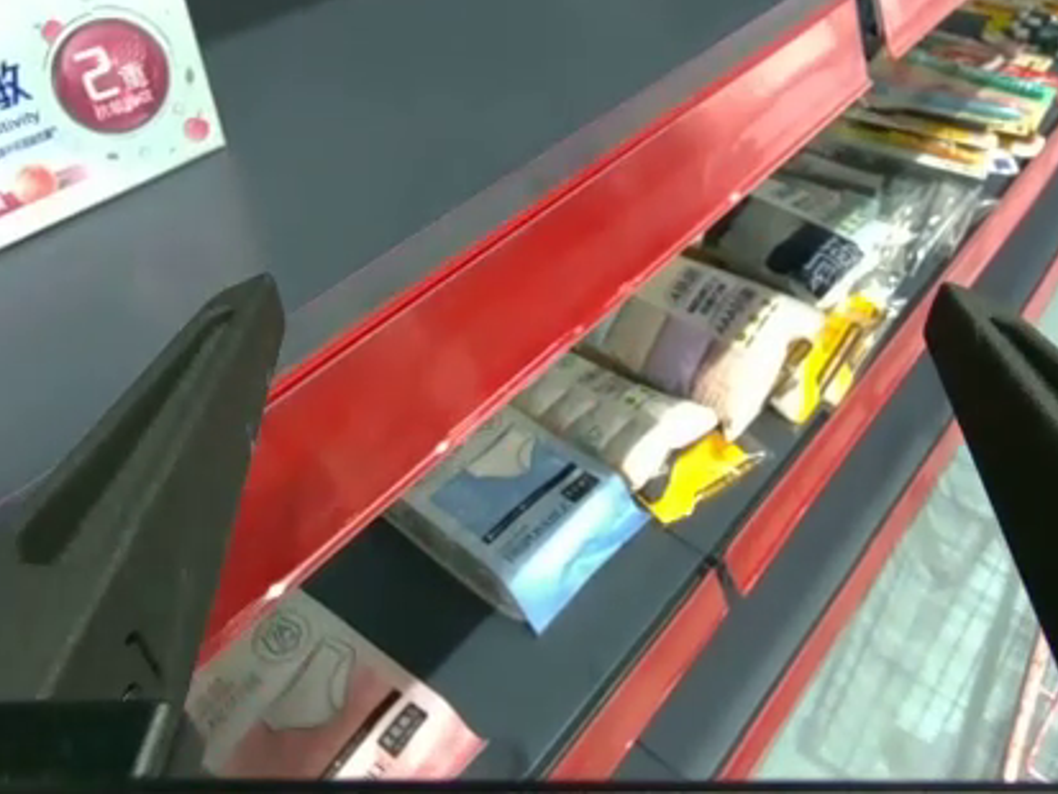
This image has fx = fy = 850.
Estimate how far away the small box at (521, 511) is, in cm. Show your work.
True span ≈ 12.6 cm
Edges: (458, 578), (578, 452)
Span in pixels = √((578 − 458)² + (578 − 452)²) = 174 px
Distance from the camera = focal length × true span / span in pixels = 850 × 12.6 / 174 = 61.6 cm
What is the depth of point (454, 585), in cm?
60.2
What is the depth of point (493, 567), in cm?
56.1
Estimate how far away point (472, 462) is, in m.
0.632
